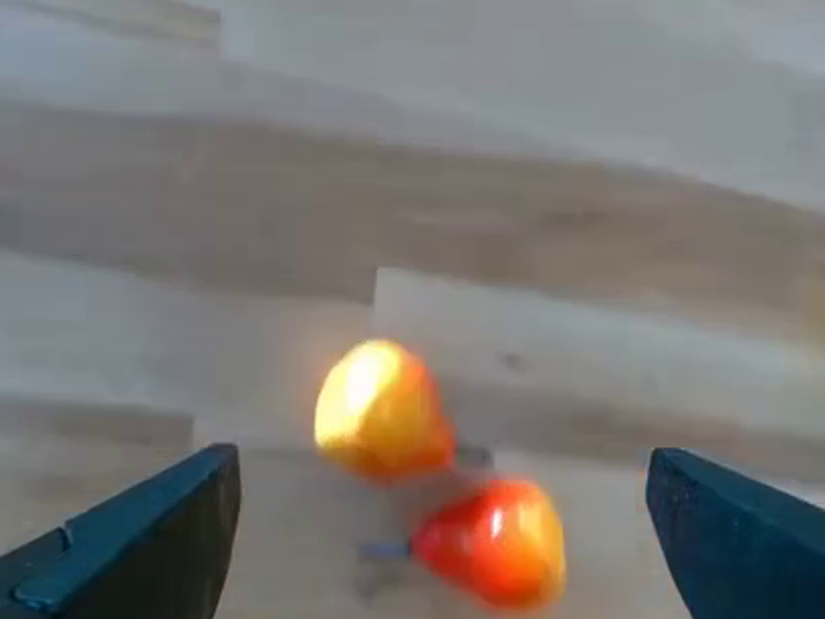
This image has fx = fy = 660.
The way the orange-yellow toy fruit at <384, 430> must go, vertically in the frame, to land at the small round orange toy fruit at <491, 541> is down.
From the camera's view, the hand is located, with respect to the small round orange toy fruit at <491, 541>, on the left.
